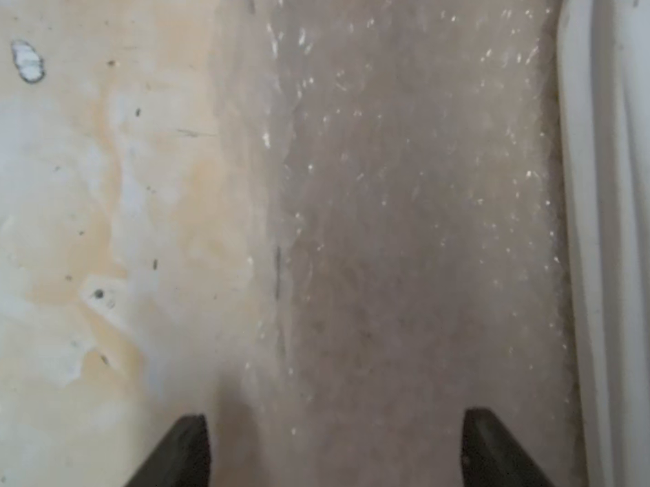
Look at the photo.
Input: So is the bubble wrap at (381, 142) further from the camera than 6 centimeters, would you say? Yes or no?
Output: Yes
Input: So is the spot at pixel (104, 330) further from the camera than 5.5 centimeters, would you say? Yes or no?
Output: Yes
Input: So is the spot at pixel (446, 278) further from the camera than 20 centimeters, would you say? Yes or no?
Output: No
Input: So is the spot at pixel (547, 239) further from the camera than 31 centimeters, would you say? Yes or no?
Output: No
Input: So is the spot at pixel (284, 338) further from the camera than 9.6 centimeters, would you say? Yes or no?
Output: Yes
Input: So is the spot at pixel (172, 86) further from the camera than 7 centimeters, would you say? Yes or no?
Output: Yes
